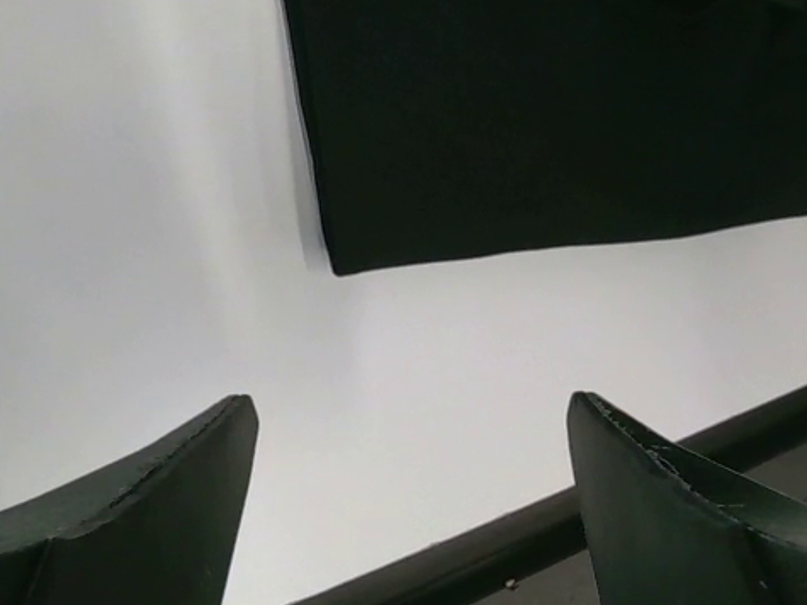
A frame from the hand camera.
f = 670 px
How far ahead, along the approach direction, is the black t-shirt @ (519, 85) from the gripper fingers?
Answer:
18.5 cm
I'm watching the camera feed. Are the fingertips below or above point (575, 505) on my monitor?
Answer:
Above
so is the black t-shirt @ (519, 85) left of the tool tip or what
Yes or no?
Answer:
No
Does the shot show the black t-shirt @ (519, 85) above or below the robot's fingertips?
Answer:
Above
